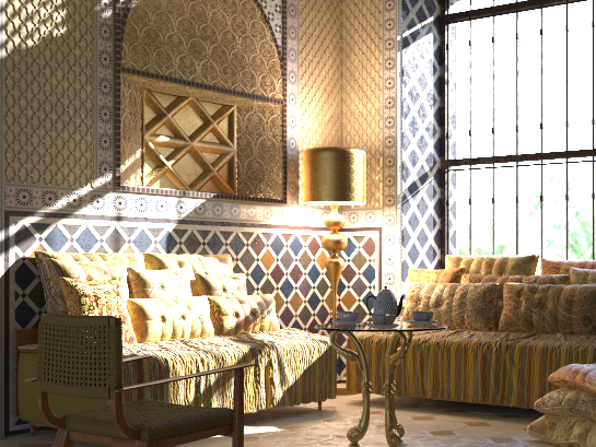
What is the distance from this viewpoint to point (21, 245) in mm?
8706

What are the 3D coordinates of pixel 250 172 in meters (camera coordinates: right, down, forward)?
(-0.53, -0.58, 11.18)

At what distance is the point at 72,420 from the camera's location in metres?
5.35

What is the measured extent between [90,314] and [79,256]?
31.5 inches

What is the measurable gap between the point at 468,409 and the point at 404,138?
3599mm

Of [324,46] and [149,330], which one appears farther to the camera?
[324,46]

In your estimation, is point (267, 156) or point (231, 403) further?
point (267, 156)

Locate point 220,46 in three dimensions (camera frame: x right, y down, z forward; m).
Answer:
(-0.82, -1.89, 10.61)

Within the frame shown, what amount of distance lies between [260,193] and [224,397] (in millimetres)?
3215

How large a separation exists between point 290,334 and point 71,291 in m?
2.46

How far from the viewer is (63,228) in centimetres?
904

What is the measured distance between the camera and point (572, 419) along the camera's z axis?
299 inches

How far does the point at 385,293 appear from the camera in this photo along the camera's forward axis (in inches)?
305

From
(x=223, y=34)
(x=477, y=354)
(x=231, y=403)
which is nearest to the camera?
(x=231, y=403)

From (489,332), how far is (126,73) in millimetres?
4419

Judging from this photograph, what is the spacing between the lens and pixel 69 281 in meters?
8.31

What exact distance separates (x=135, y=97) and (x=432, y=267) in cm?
436

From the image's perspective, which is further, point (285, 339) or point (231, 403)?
point (285, 339)

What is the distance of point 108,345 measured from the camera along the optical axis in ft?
16.1

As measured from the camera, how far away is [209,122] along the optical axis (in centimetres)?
1084

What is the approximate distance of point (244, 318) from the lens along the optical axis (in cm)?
962

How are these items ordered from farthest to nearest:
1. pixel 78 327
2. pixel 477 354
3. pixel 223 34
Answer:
1. pixel 223 34
2. pixel 477 354
3. pixel 78 327

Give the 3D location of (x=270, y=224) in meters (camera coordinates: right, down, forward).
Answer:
(-0.31, 0.02, 11.14)
